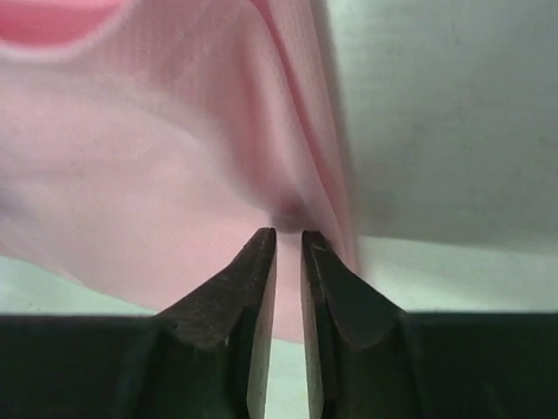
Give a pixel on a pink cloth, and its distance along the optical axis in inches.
(134, 135), 6 inches
